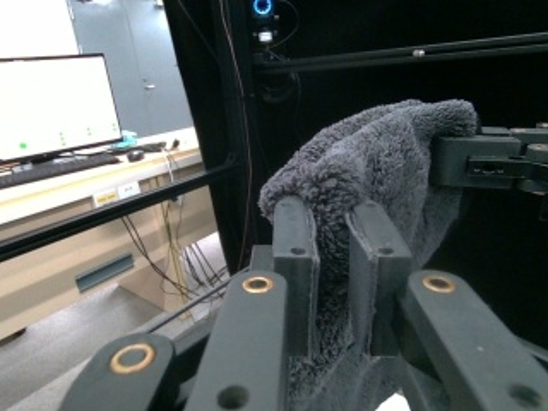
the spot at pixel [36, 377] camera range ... 144 centimeters
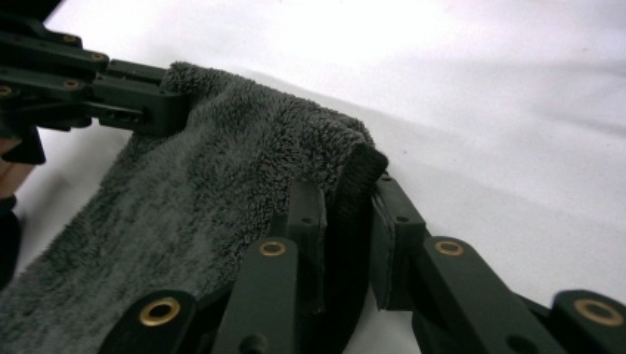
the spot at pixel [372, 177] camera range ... 9 centimeters
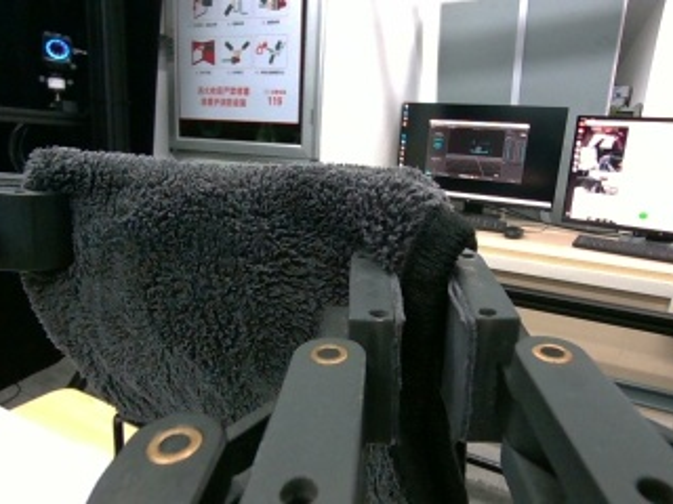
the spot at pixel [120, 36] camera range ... 143 centimeters
